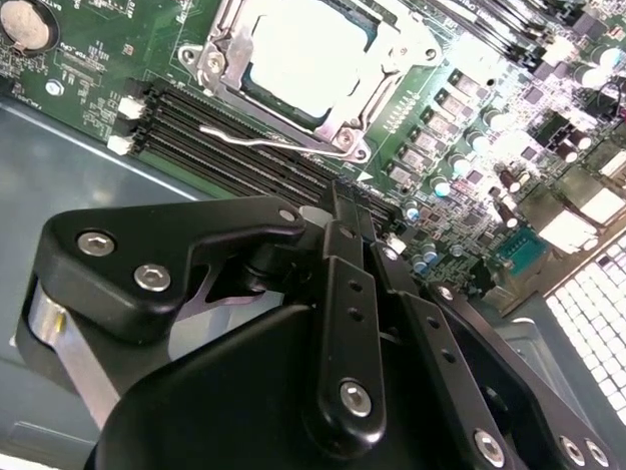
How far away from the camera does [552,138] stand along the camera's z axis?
0.185 m

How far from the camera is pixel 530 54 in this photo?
16.2 cm

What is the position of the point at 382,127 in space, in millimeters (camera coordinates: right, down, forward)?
(34, -53, 195)

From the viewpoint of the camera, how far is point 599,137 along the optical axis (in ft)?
0.632

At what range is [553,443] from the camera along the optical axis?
0.253 feet

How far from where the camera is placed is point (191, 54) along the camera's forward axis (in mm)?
181

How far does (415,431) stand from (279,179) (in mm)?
158

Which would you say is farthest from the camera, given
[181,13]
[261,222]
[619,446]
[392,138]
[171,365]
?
[392,138]

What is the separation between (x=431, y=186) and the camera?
21.1 cm

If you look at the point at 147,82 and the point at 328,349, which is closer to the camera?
the point at 328,349

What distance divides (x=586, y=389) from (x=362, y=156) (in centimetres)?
14.4

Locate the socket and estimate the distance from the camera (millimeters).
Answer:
[219, 62], 175 millimeters

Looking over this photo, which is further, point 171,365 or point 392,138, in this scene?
point 392,138

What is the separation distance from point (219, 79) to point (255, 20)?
0.031 meters

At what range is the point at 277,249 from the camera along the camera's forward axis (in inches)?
4.21

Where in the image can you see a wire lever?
(264, 141)

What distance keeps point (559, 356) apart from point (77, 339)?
0.197 m

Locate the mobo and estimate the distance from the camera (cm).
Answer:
[83,93], 19.1 cm

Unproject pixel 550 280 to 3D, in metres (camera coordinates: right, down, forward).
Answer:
(0.124, 0.024, 0.207)

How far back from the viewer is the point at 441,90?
0.603ft
